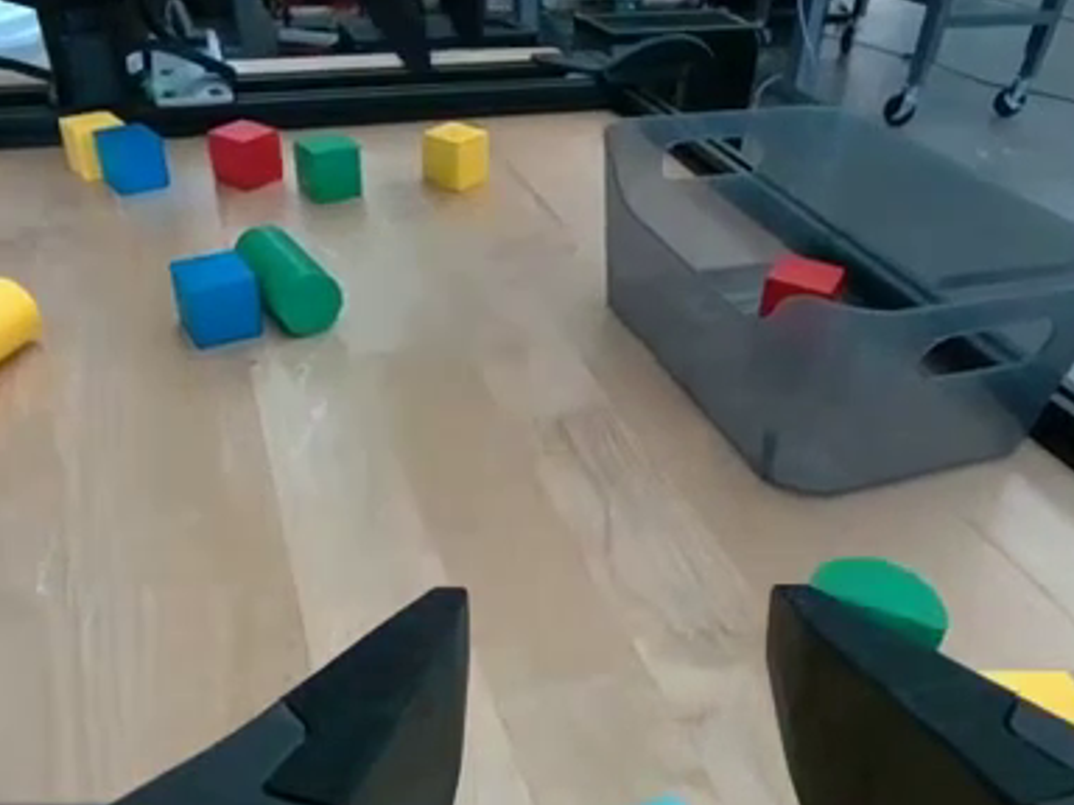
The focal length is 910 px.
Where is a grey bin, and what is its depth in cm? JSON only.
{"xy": [874, 389], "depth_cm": 30.8}
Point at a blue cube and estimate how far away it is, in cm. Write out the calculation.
Pixel: (213, 280)
Opposite edges: (209, 256), (226, 341)
Span in pixels = √((226 − 209)² + (341 − 256)²) = 87 px
Actual span ≈ 3.7 cm
Depth = focal length × actual span ÷ span in pixels = 910 × 3.7 ÷ 87 = 38.7 cm
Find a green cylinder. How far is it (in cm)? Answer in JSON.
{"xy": [300, 294], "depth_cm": 40.0}
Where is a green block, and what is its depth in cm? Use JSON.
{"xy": [325, 155], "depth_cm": 52.2}
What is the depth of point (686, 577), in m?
0.30
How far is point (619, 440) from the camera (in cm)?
36.3
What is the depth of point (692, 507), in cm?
33.2
